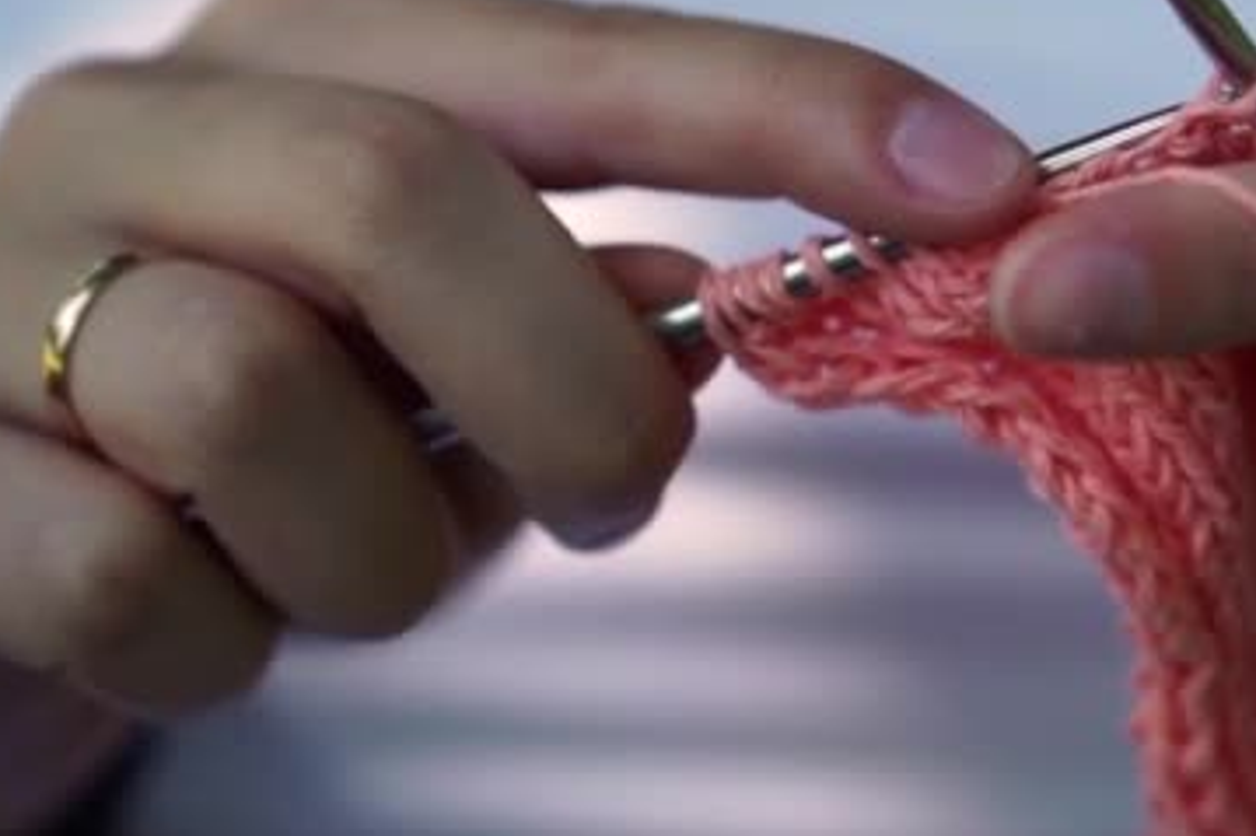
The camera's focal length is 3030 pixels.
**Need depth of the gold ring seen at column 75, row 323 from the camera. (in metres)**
Approximately 0.296m.

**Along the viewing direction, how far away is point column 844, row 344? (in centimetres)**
The camera is 28.9cm from point column 844, row 344.

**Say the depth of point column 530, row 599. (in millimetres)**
It's about 395mm away.

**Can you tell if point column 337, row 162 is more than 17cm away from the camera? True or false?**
true

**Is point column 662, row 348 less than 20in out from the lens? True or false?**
true

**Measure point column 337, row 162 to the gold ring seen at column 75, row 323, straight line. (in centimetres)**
It comes to 3.1cm.

